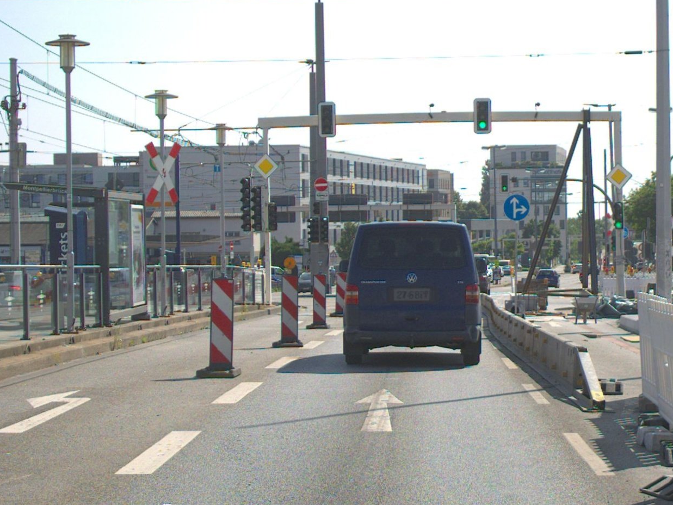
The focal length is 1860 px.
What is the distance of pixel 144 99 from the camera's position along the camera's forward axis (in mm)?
37513

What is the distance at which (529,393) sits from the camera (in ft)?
65.3

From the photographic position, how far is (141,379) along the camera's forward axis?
22.2 metres

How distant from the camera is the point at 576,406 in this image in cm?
1812

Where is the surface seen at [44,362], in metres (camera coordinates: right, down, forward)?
(-3.66, 1.37, 23.49)

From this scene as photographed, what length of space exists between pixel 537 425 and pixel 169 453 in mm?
3674

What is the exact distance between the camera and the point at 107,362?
25.7 metres

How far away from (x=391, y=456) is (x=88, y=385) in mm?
8007

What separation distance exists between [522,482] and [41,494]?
10.2ft

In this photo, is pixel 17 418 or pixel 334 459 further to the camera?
pixel 17 418

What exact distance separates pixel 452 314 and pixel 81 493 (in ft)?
42.6

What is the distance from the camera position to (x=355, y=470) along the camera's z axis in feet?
42.0

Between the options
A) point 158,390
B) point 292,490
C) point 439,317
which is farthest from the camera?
point 439,317

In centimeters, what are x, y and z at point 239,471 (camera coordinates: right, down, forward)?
(-67, 150, 1285)

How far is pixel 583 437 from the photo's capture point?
1513 centimetres

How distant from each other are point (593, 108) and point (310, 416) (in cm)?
3921

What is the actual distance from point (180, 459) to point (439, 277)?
11.0 metres

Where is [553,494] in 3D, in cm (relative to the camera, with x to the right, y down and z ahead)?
(134, 149, 1145)

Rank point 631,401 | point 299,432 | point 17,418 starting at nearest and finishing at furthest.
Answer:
point 299,432
point 17,418
point 631,401

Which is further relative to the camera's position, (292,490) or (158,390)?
(158,390)

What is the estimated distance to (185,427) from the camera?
16.0 metres

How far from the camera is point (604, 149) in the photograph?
5533 centimetres

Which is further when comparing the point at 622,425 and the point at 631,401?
the point at 631,401
